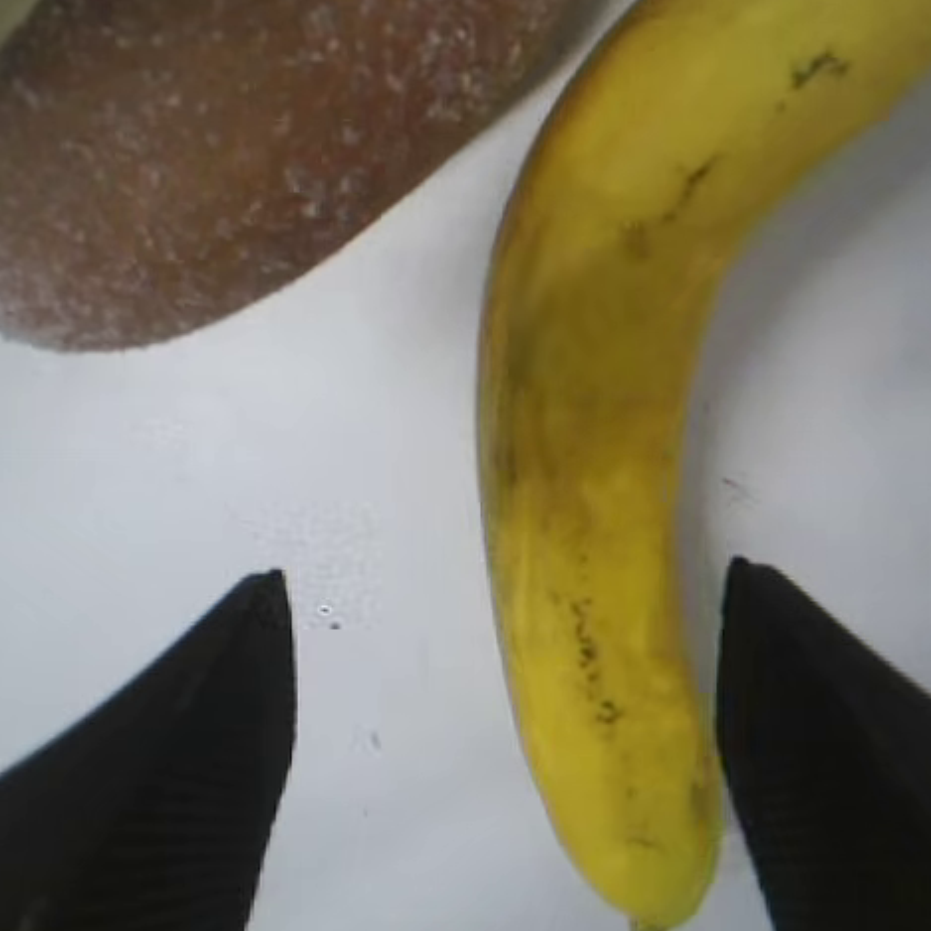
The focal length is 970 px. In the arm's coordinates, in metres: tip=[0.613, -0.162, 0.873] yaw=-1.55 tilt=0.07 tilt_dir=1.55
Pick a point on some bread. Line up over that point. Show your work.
Bread: at (229, 133)
Where the gripper would land: (514, 500)
Offset right in the image ≈ -0.033 m
Offset up in the image ≈ 0.058 m
Image right, in the arm's axes = (cos(yaw), sin(yaw)) = (cos(-1.55), sin(-1.55)) = (0.021, -1.000)
Image up, in the arm's axes = (-sin(yaw), cos(yaw)) = (1.000, 0.021)
Move = offset right * image right + offset up * image up = -0.033 * (0.021, -1.000) + 0.058 * (1.000, 0.021) = (0.057, 0.034) m
Target = tip + move = (0.613, -0.162) + (0.057, 0.034) = (0.670, -0.128) m
Distance to move = sqrt(0.057^2 + 0.034^2) = 0.066 m
Lined up already (within 0.02 m)? 0.066 >= 0.02, so no
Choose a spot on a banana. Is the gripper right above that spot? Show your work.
Banana: at (600, 392)
Where the gripper would land: (514, 500)
Offset right in the image ≈ 0.012 m
Offset up in the image ≈ 0.019 m
Image right, in the arm's axes = (cos(yaw), sin(yaw)) = (cos(-1.55), sin(-1.55)) = (0.021, -1.000)
Image up, in the arm's axes = (-sin(yaw), cos(yaw)) = (1.000, 0.021)
Move = offset right * image right + offset up * image up = 0.012 * (0.021, -1.000) + 0.019 * (1.000, 0.021) = (0.019, -0.012) m
Target = tip + move = (0.613, -0.162) + (0.019, -0.012) = (0.632, -0.174) m
Distance to move = sqrt(0.019^2 + (-0.012)^2) = 0.022 m
Lined up (within 0.02 m)? 0.022 >= 0.02, so no
